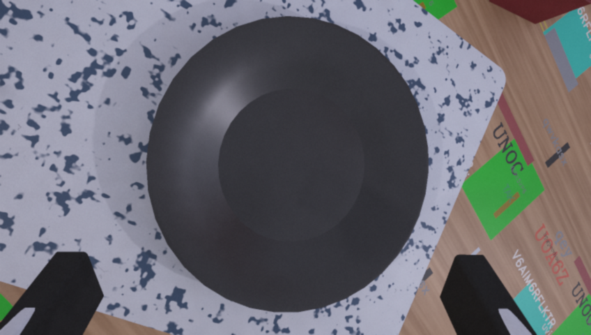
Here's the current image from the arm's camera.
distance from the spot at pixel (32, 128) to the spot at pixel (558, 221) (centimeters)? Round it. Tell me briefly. approx 40 centimetres
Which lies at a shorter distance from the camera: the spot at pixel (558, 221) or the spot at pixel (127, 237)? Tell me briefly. the spot at pixel (127, 237)
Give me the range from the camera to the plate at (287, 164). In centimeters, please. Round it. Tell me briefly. About 22 centimetres from the camera.
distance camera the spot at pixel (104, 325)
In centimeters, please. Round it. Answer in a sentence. Its depth is about 20 centimetres.
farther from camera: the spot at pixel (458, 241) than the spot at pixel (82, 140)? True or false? true
